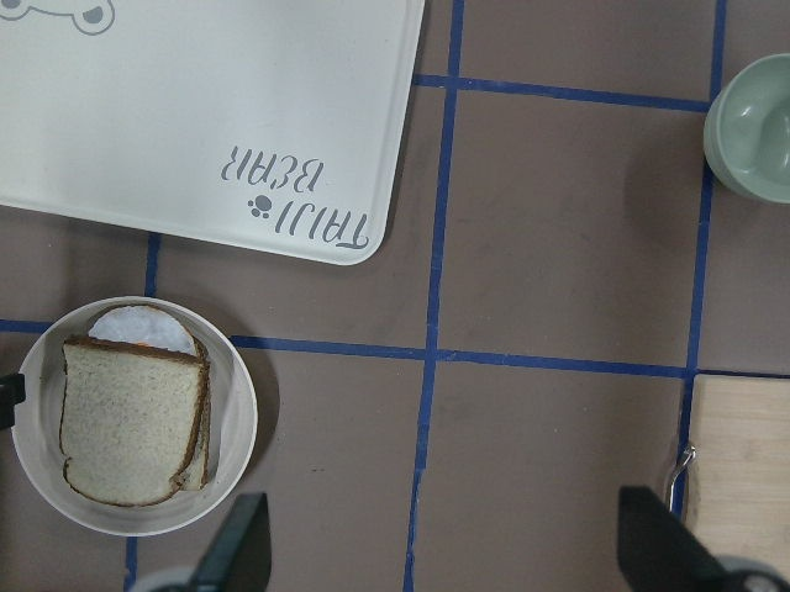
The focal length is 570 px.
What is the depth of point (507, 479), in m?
0.510
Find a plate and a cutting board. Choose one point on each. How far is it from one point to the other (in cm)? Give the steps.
Plate: pixel (235, 407), depth ≈ 49.6 cm
Cutting board: pixel (738, 474), depth ≈ 50.4 cm
Gap in the image plane ≈ 44.5 cm
Depth gap = 50.4 - 49.6 = 0.8 cm
Straight-line distance = sqrt(gap in the image plane^2 + depth gap^2) = sqrt(44.5^2 + 0.8^2) = 44.5 cm
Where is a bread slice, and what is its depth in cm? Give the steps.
Position in the image: (136, 397)
Opposite edges: (62, 416), (198, 431)
Span in the image = sqrt((198 - 62)^2 + (431 - 416)^2) = 137 px
Physical span ≈ 10.8 cm
Depth = focal length * physical span / span in the image = 570 * 10.8 / 137 = 44.9 cm
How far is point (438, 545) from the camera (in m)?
0.509
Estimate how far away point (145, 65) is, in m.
0.482
